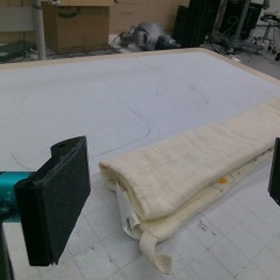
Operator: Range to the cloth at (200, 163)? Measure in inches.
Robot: 8.8 in.
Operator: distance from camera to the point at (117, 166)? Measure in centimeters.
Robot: 20.0 cm.
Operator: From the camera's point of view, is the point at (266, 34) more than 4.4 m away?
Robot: No.
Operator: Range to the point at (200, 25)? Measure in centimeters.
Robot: 145.5 cm.
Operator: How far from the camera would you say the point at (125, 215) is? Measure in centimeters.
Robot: 17.6 cm.
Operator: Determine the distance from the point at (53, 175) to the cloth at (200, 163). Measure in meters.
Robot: 0.170 m.
